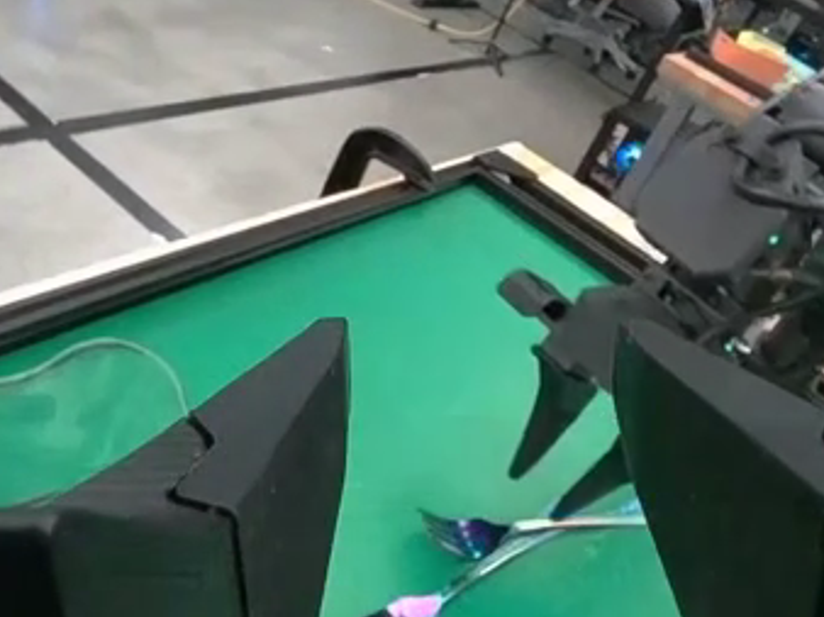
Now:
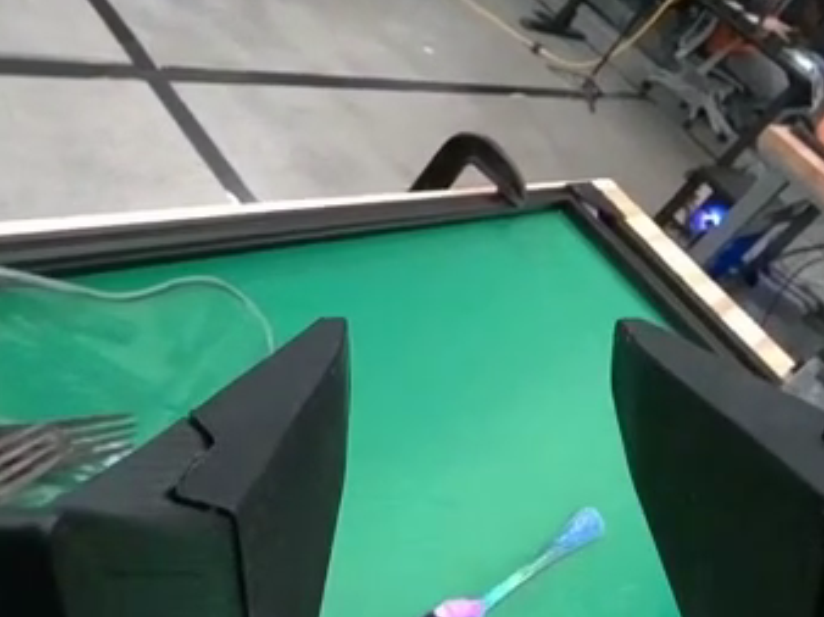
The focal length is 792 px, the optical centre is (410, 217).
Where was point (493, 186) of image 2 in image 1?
[400, 175]
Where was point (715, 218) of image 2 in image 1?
[635, 153]
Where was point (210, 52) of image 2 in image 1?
[107, 96]
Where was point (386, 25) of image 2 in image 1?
[280, 32]
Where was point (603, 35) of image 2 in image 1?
out of view
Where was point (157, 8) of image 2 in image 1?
[41, 63]
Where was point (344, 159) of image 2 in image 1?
[265, 174]
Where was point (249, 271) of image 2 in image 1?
[164, 316]
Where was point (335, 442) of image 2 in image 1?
on the gripper
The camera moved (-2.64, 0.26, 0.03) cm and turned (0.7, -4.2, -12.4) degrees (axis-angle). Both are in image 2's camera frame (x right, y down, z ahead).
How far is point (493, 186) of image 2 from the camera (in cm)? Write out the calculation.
In image 1: (400, 175)
Lens distortion: small
With the camera's turn undone = (400, 175) rotated by (-0.7, 4.2, 12.4) degrees = (466, 190)
Shift in x = 466 - 493 = -27 px
Pixels from centre = 466 - 410 = 56 px
Depth = (focal length · move right - pixels from centre · move ahead) / shift = (792 · (-2.64) - 56 · 0.03) / (-27) = (-2090.88 - 1.68) / (-27) = -2092.56 / (-27) = 77.5 cm
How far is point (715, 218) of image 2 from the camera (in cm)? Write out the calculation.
In image 1: (635, 153)
Lens distortion: small
With the camera's turn undone = (635, 153) rotated by (-0.7, 4.2, 12.4) degrees = (706, 219)
Shift in x = 706 - 715 = -9 px, too small to triangulate
Estimated depth ≈ 266.8 cm
